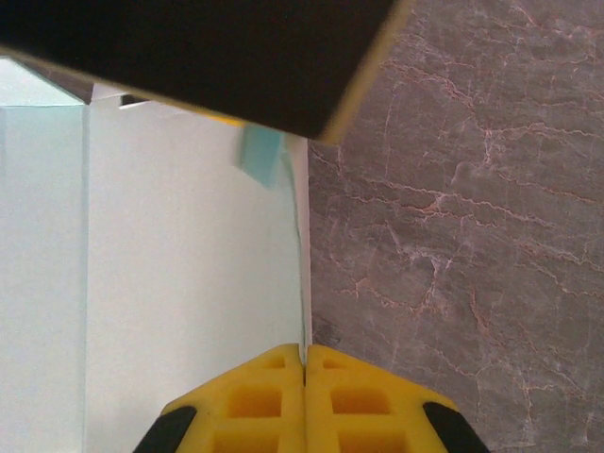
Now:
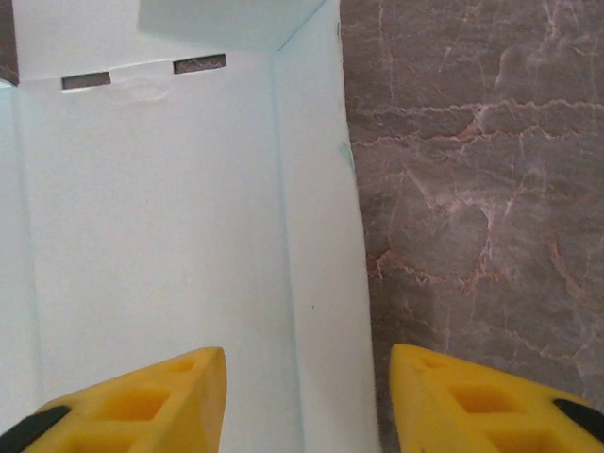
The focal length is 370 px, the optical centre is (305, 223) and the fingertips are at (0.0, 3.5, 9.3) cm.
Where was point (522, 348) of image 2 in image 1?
[444, 364]
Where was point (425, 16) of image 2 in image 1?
[415, 128]
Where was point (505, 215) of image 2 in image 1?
[445, 268]
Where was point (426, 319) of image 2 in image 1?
[383, 332]
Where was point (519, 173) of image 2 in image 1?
[458, 242]
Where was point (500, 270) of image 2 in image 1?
[437, 305]
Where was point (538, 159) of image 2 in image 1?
[470, 236]
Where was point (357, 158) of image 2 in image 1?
[355, 208]
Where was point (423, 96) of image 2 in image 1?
[405, 178]
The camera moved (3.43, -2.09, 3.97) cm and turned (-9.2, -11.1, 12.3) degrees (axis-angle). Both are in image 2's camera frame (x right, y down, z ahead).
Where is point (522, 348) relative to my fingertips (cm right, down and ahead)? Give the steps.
Same point in image 1: (444, 364)
Lens distortion: small
With the camera's turn undone = (444, 364) rotated by (9.2, 11.1, -12.3) degrees = (548, 268)
Disparity in y = 268 − 348 = -80 px
Pixels from centre = 268 − 223 = 45 px
Depth = (focal length × move down − pixels from centre × move ahead) / disparity = (370 × (-2.09) − 45 × 3.97) / (-80) = (-773.3 − 178.65) / (-80) = -951.95 / (-80) = 11.9 cm
Right of the camera = (x − centre x) × depth / focal length = (522 − 305) × 11.9 / 370 = 7.0 cm
Down from the camera = (y − centre y) × depth / focal length = (348 − 223) × 11.9 / 370 = 4.0 cm
Offset = (right, down, depth) − fingertips = (7.0, 4.0, 11.9) − (0.0, 3.5, 9.3) = (7.0, 0.5, 2.6) cm
Is that point where the fingertips would close? no
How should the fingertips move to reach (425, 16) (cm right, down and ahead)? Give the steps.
Same point in image 1: (415, 128)
Lens distortion: small
With the camera's turn undone = (415, 128) rotated by (9.2, 11.1, -12.3) degrees = (475, 18)
Disparity in x = 475 − 425 = 50 px
Pixels from centre = 475 − 305 = 170 px
Depth = (focal length × move right − pixels from centre × move ahead) / disparity = (370 × 3.43 − 170 × 3.97) / 50 = (1269.1 − 674.9) / 50 = 594.2 / 50 = 11.9 cm
Right of the camera = (x − centre x) × depth / focal length = (425 − 305) × 11.9 / 370 = 3.9 cm
Down from the camera = (y − centre y) × depth / focal length = (16 − 223) × 11.9 / 370 = -6.7 cm
Offset = (right, down, depth) − fingertips = (3.9, -6.7, 11.9) − (0.0, 3.5, 9.3) = (3.9, -10.2, 2.6) cm
Is that point where the fingertips would close? no
